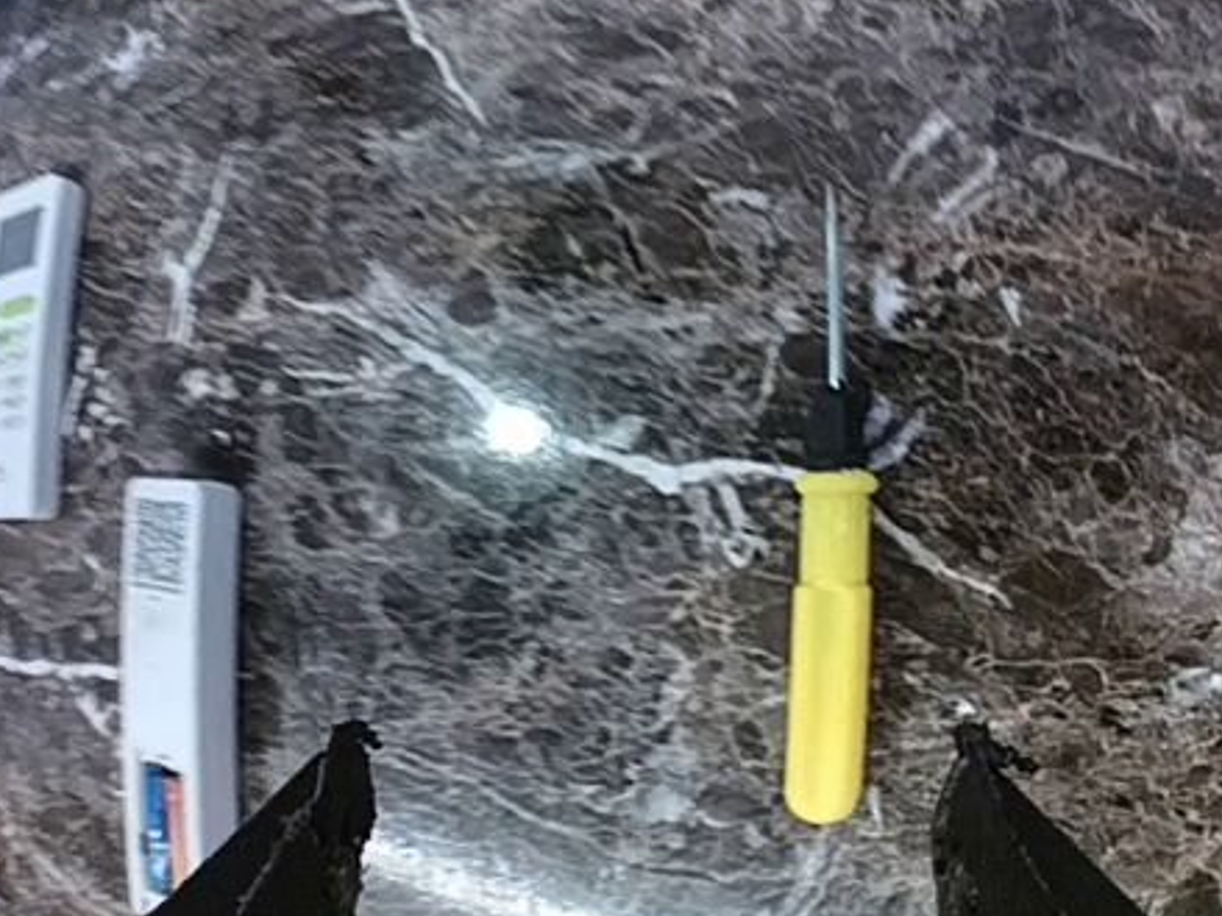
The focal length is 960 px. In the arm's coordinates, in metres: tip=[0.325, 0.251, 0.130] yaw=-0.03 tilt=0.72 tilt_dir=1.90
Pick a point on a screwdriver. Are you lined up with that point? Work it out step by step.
Screwdriver: pixel (830, 599)
Spot straight below the gripper: (806, 669)
Gap right in the image ≈ 0.006 m
Gap up in the image ≈ 0.016 m
Image right, in the arm's axes = (cos(yaw), sin(yaw)) = (cos(-0.03), sin(-0.03)) = (1.000, -0.030)
Image up, in the arm's axes = (-sin(yaw), cos(yaw)) = (0.030, 1.000)
Move = gap right × image right + gap up × image up = 0.006 × (1.000, -0.030) + 0.016 × (0.030, 1.000) = (0.006, 0.016) m
Target = tip + move = (0.325, 0.251) + (0.006, 0.016) = (0.331, 0.267) m
Length of the move = √(0.006² + 0.016²) = 0.017 m
Lined up (within 0.02 m)? 0.017 < 0.02, so yes
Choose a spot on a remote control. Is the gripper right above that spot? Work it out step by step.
Remote control: pixel (26, 274)
Spot straight below the gripper: (806, 669)
Gap right in the image ≈ -0.299 m
Gap up in the image ≈ 0.124 m
Image right, in the arm's axes = (cos(yaw), sin(yaw)) = (cos(-0.03), sin(-0.03)) = (1.000, -0.030)
Image up, in the arm's axes = (-sin(yaw), cos(yaw)) = (0.030, 1.000)
Move = gap right × image right + gap up × image up = -0.299 × (1.000, -0.030) + 0.124 × (0.030, 1.000) = (-0.295, 0.133) m
Target = tip + move = (0.325, 0.251) + (-0.295, 0.133) = (0.030, 0.384) m
Length of the move = √((-0.295)² + 0.133²) = 0.324 m
Lined up (within 0.02 m)? 0.324 ≥ 0.02, so no
